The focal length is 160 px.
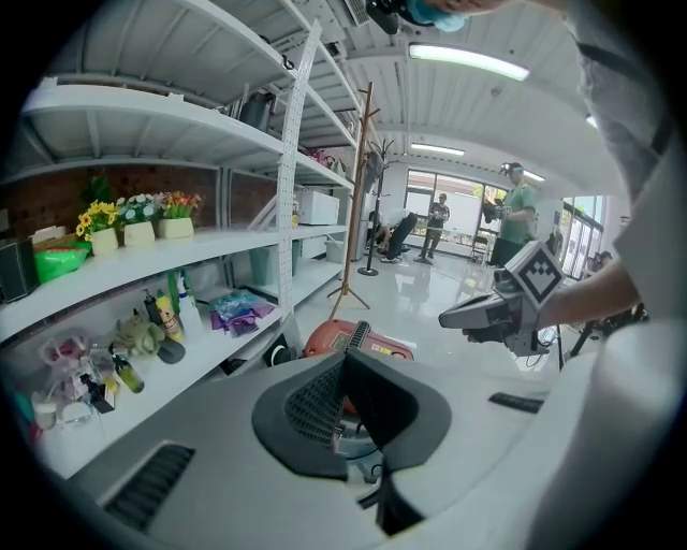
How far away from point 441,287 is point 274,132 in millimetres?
2550

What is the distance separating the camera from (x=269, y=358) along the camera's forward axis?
0.341 meters

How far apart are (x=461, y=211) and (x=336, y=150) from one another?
4487mm

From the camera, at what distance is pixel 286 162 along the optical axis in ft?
2.103

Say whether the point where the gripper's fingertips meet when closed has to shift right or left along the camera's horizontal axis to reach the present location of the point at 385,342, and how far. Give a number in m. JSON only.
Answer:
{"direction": "right", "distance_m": 0.090}

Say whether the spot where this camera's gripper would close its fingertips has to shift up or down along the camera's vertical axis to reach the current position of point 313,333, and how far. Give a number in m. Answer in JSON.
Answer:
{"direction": "down", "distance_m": 0.085}

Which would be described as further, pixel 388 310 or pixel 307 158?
pixel 388 310

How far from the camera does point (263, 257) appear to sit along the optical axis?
39.65 inches

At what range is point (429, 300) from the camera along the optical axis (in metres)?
1.616

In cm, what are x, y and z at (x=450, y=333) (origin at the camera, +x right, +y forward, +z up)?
(79.6, 110.1, -45.2)

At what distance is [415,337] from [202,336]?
1233 millimetres

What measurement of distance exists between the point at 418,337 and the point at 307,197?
1270 mm

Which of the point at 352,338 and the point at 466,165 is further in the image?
the point at 466,165

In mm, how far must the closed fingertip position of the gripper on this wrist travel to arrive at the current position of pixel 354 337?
240

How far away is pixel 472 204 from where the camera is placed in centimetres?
431.4

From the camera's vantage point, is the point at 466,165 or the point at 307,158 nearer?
the point at 307,158

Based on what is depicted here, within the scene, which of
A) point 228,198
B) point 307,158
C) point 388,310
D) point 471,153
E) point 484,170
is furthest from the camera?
point 484,170

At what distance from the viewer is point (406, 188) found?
4583 millimetres

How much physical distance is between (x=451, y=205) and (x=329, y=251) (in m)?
4.896

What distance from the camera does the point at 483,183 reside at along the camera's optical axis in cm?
393.8

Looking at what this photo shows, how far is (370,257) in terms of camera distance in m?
2.134

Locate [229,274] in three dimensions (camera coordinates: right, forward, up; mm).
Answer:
(-887, 1057, 8)

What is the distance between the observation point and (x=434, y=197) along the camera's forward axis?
4568mm

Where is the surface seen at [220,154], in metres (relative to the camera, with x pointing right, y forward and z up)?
(-0.641, 0.578, 0.613)

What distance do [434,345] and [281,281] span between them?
1046mm

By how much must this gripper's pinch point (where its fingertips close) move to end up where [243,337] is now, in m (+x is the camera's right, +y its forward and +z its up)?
(-0.474, 0.514, -0.225)

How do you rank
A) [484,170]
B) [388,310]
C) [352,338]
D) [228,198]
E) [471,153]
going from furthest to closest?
[484,170], [471,153], [388,310], [228,198], [352,338]
